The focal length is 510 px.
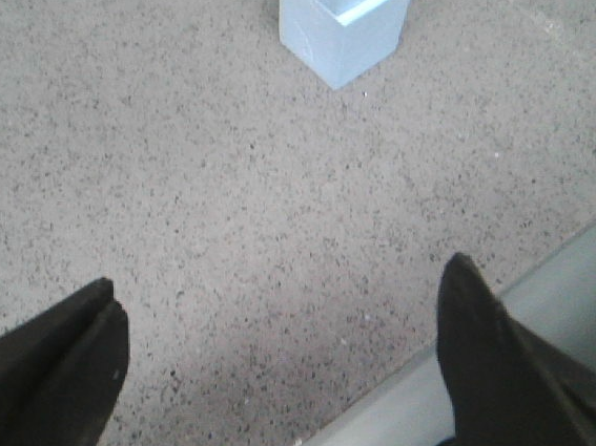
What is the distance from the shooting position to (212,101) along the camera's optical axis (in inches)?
13.50

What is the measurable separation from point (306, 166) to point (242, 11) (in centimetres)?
14.2

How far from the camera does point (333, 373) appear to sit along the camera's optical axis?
269 millimetres

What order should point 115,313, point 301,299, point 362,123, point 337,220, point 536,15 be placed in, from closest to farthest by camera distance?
point 115,313 → point 301,299 → point 337,220 → point 362,123 → point 536,15

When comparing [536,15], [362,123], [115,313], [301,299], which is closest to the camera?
[115,313]

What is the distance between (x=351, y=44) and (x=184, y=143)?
12.2 centimetres

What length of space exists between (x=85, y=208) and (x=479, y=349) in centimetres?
26.7

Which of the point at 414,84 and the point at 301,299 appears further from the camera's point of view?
the point at 414,84

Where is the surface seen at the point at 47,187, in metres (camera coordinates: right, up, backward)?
(-0.151, 0.022, -0.312)

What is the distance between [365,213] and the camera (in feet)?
1.017

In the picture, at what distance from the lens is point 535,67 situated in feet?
1.191

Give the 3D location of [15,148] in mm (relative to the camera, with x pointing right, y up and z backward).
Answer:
(-177, 47, -323)

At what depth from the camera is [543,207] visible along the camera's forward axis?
31.5cm

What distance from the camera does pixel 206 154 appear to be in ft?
1.065

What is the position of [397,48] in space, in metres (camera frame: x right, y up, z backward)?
(0.072, 0.125, -0.368)

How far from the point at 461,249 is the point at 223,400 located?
15.7 cm

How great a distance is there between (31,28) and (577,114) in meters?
0.384

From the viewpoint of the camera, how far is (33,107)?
1.105ft

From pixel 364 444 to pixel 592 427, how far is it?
0.681ft

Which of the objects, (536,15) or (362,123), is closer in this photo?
(362,123)

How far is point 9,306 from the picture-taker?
0.280 meters

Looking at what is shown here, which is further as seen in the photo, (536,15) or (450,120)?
(536,15)

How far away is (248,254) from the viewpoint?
0.296m
